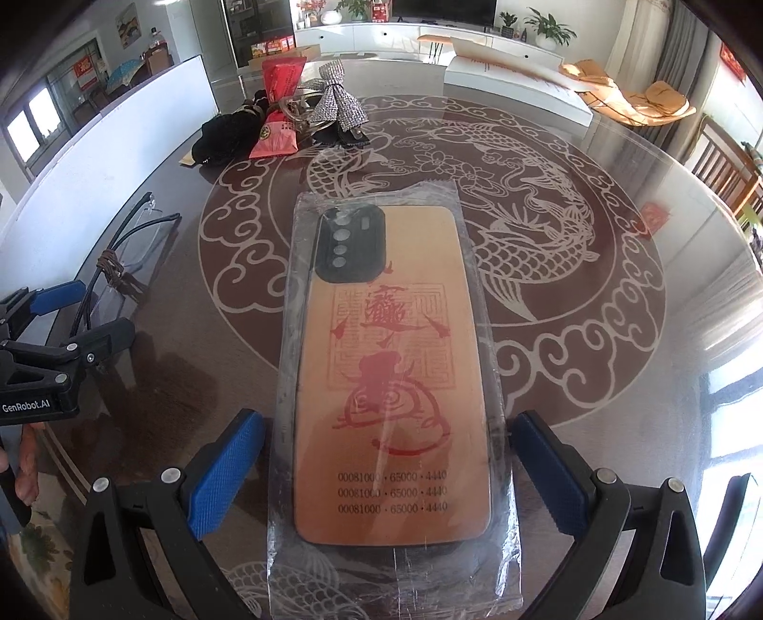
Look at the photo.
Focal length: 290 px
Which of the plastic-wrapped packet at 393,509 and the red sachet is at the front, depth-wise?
the plastic-wrapped packet
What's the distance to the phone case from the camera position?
10.2 centimetres
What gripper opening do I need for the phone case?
7.3 centimetres
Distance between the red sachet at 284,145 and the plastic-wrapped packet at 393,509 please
25.4 centimetres
